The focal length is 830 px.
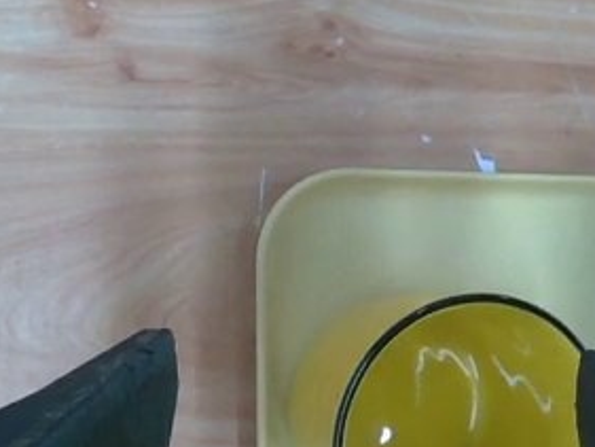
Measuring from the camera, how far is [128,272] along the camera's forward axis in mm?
304

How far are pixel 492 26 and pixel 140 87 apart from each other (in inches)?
5.68

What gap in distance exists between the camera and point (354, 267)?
318 millimetres

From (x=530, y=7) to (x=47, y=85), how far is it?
195 mm

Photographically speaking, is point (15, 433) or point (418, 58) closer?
point (15, 433)

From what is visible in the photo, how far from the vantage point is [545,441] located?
26.9cm

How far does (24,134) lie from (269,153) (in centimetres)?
8.7

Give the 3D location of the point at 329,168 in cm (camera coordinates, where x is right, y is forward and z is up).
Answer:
(1.3, 32.2, 2.1)

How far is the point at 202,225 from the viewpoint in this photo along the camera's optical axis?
0.310 meters

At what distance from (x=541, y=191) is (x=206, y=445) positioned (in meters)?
0.167

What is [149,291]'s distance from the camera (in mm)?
305

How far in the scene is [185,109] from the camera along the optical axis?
31.2cm

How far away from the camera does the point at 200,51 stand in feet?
1.032

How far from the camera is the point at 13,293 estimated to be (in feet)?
0.970

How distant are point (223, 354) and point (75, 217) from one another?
7.2 centimetres

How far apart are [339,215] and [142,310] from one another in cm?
8.1

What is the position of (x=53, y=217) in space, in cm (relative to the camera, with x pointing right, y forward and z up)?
(-8.5, 30.0, 0.2)

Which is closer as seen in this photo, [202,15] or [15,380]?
[15,380]

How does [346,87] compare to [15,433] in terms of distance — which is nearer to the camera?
[15,433]

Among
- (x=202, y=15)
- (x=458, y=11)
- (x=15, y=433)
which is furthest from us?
(x=458, y=11)

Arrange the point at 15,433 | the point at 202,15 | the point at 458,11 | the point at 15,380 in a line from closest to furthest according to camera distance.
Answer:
1. the point at 15,433
2. the point at 15,380
3. the point at 202,15
4. the point at 458,11

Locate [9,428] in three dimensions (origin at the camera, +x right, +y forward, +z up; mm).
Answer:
(-34, 100, -24)

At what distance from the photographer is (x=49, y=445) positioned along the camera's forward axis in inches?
3.78
